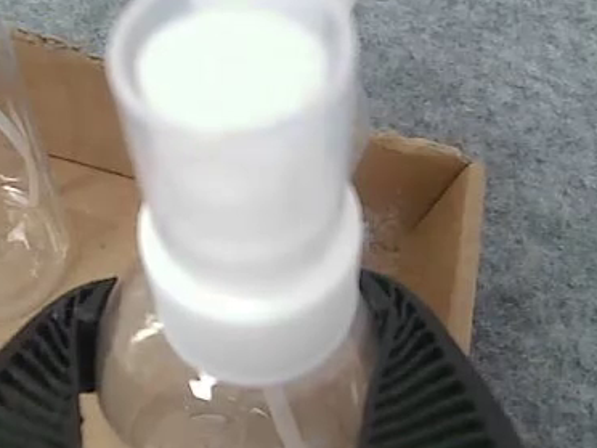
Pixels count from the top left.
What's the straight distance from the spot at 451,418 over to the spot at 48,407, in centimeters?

5.3 centimetres.

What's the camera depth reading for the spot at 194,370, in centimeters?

10.5 centimetres.

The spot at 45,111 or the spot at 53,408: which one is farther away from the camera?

The spot at 45,111.

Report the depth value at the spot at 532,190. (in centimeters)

30.5 centimetres.

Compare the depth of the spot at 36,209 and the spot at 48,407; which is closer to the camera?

The spot at 48,407.

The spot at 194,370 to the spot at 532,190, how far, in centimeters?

23.1 centimetres.

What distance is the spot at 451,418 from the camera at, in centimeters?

9.8 centimetres.

